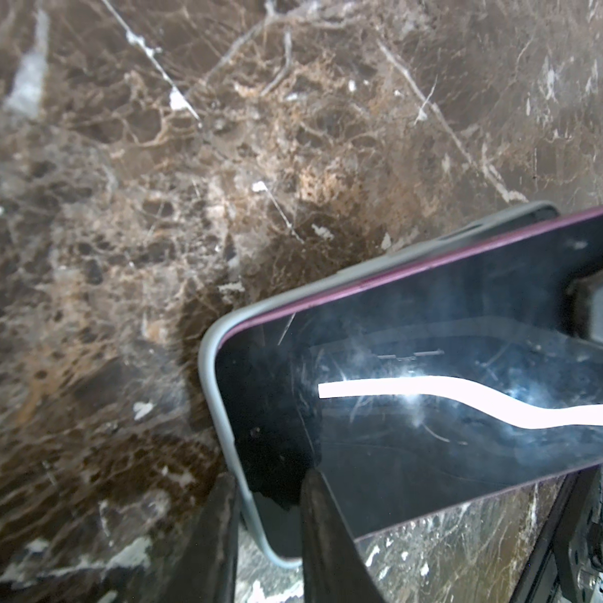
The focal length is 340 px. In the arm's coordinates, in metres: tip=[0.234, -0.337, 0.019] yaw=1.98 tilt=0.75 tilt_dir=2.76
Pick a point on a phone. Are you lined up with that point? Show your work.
Phone: at (414, 375)
Going straight down, the gripper lands at: (263, 495)
Error right in the image: about 0.035 m
Error up in the image: about 0.031 m
Image right, in the arm's axes = (cos(yaw), sin(yaw)) = (cos(1.98), sin(1.98)) = (-0.398, 0.917)
Image up, in the arm's axes = (-sin(yaw), cos(yaw)) = (-0.917, -0.398)
Move = error right * image right + error up * image up = 0.035 * (-0.398, 0.917) + 0.031 * (-0.917, -0.398) = (-0.042, 0.020) m
New position = tip + move = (0.234, -0.337) + (-0.042, 0.020) = (0.192, -0.317) m
Length of the move = sqrt((-0.042)^2 + 0.020^2) = 0.047 m
Lined up (within 0.02 m)? 0.047 >= 0.02, so no
